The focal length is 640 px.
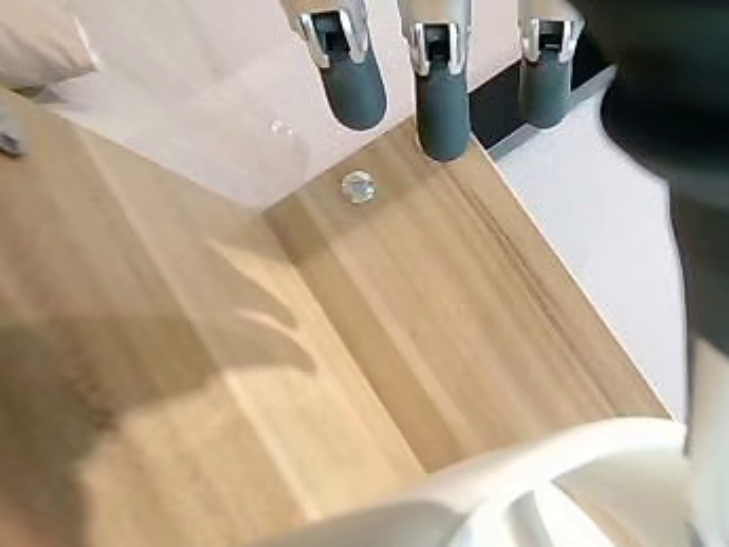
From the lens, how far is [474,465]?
154 mm

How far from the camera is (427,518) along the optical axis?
0.434 feet

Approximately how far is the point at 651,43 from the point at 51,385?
0.077 metres

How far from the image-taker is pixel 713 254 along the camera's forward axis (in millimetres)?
59

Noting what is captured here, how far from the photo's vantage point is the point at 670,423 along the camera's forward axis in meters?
0.150

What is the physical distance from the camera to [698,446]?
0.073m

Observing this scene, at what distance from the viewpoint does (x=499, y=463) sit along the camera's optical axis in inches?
5.96

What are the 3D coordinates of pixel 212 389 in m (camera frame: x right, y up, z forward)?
(-0.024, -0.018, 0.111)

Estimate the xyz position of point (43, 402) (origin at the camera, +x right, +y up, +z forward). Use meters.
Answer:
(-0.036, -0.014, 0.082)

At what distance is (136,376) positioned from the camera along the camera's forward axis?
0.099 m

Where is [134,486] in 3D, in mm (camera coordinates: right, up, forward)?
(-27, -25, 86)

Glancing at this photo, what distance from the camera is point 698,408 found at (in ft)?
0.233

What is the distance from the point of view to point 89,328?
9.6 centimetres
